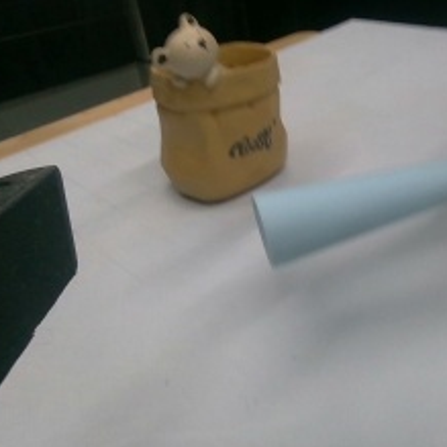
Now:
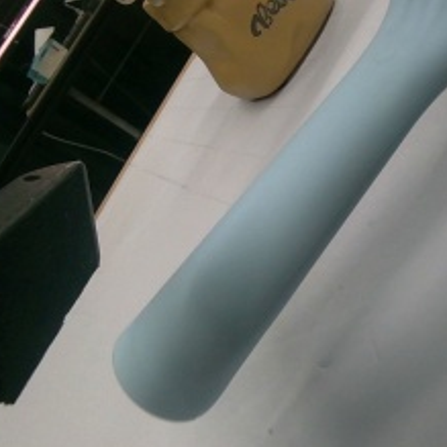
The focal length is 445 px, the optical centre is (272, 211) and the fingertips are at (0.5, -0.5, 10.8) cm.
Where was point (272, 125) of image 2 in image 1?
[202, 228]
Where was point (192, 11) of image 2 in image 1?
[199, 108]
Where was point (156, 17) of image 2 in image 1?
[163, 88]
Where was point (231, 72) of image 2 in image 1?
[191, 167]
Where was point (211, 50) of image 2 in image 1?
[190, 143]
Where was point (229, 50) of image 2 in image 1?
[206, 153]
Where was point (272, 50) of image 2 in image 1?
[233, 173]
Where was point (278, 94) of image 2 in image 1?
[213, 207]
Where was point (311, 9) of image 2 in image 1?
[271, 162]
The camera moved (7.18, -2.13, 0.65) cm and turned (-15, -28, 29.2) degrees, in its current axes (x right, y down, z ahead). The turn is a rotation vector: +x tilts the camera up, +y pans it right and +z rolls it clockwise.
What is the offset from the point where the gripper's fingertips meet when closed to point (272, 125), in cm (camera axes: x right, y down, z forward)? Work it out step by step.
In image 1: (202, 228)
Lens distortion: small
With the camera's turn undone = (202, 228) rotated by (15, 28, -29.2) degrees = (405, 87)
Parallax in x = 405 - 272 = 133 px
Pixels from centre = 405 - 272 = 133 px
Depth = (focal length * move right - pixels from centre * move ahead) / parallax = (445 * 7.18 - 133 * 0.65) / 133 = (3195.1 - 86.45) / 133 = 3108.65 / 133 = 23.4 cm
Right of the camera = (x - centre x) * depth / focal length = (272 - 272) * 23.4 / 445 = 0.0 cm
Down from the camera = (y - centre y) * depth / focal length = (125 - 211) * 23.4 / 445 = -4.5 cm
Offset = (right, down, depth) - fingertips = (0.0, -4.5, 23.4) - (0.5, -0.5, 10.8) = (-0.5, -4.0, 12.6) cm
Would the fingertips close on that exact spot? no
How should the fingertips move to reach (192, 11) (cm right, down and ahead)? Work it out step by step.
In image 1: (199, 108)
Lens distortion: small
With the camera's turn undone = (199, 108) rotated by (15, 28, -29.2) degrees = (338, -27)
Parallax in x = 338 - 192 = 146 px
Pixels from centre = 338 - 272 = 66 px
Depth = (focal length * move right - pixels from centre * move ahead) / parallax = (445 * 7.18 - 66 * 0.65) / 146 = (3195.1 - 42.9) / 146 = 3152.2 / 146 = 21.6 cm
Right of the camera = (x - centre x) * depth / focal length = (192 - 272) * 21.6 / 445 = -3.9 cm
Down from the camera = (y - centre y) * depth / focal length = (11 - 211) * 21.6 / 445 = -9.7 cm
Offset = (right, down, depth) - fingertips = (-3.9, -9.7, 21.6) - (0.5, -0.5, 10.8) = (-4.4, -9.2, 10.8) cm
Would the fingertips close on that exact spot? no
